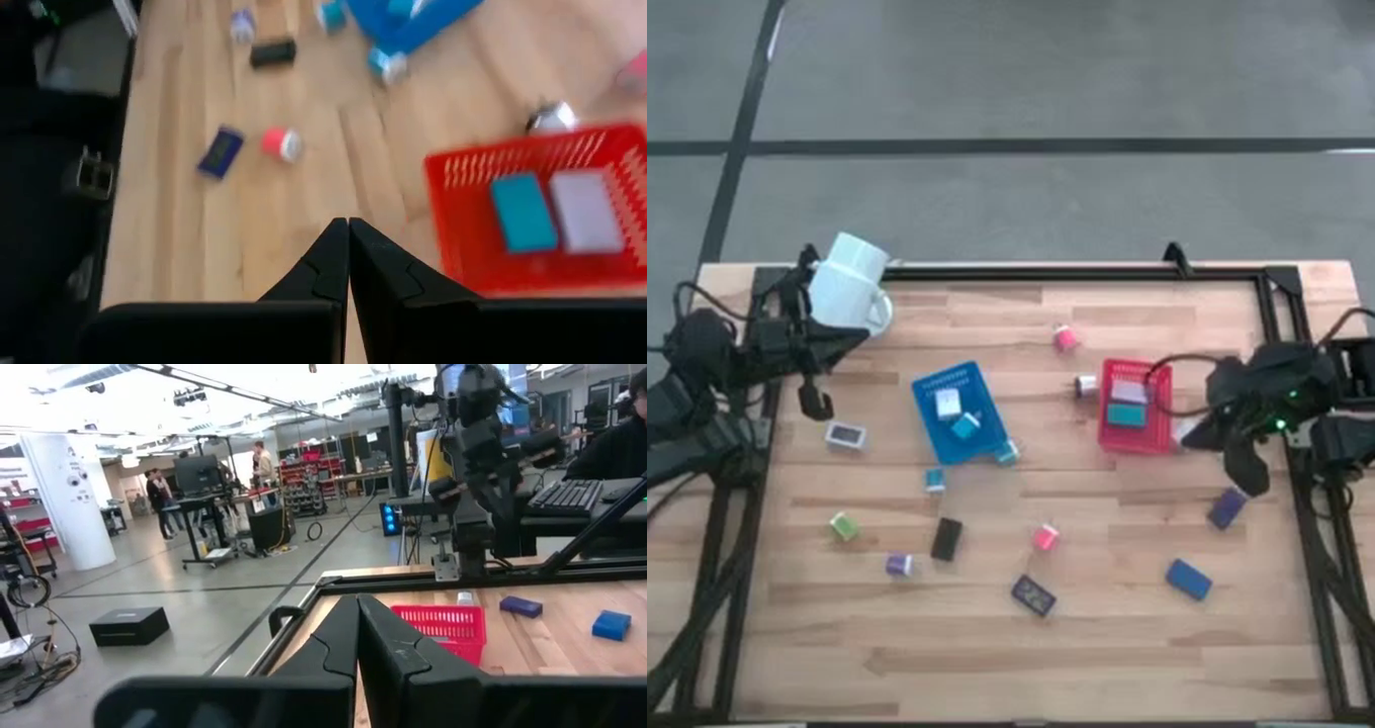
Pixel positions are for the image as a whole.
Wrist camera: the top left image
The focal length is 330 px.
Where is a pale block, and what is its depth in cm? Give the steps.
Position in the image: (585, 208)
Endpoints: (574, 170), (596, 252)
Size in pixels = √((596 - 574)² + (252 - 170)²) = 85 px
Real size ≈ 6.4 cm
Depth = focal length × real size / size in pixels = 330 × 6.4 / 85 = 24.8 cm
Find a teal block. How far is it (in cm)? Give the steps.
Position in the image: (523, 212)
Endpoints: (511, 175), (534, 250)
Size in pixels = √((534 - 511)² + (250 - 175)²) = 78 px
Real size ≈ 6.3 cm
Depth = focal length × real size / size in pixels = 330 × 6.3 / 78 = 26.7 cm
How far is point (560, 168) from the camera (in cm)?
27.2
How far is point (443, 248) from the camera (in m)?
0.247
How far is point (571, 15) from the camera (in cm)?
33.7
